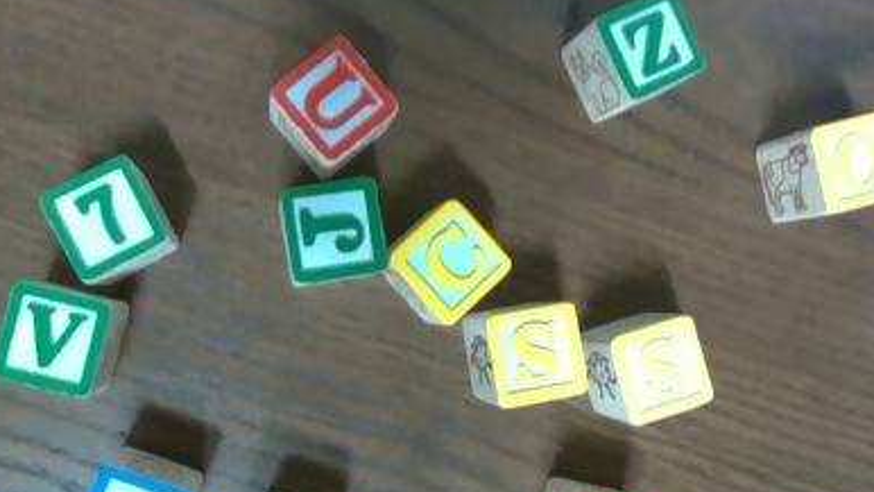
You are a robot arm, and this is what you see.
1. Does the green cube located at column 331, row 223 fit in 2 centimeters of space side to side? Yes or no?
no
